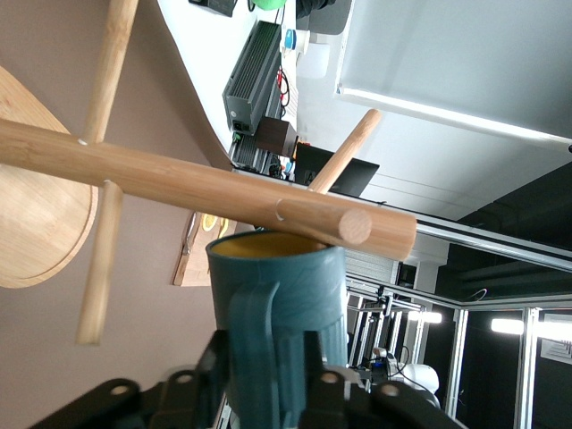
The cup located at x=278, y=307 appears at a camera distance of sixteen centimetres.
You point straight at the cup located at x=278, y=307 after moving one centimetre right and two centimetres up.
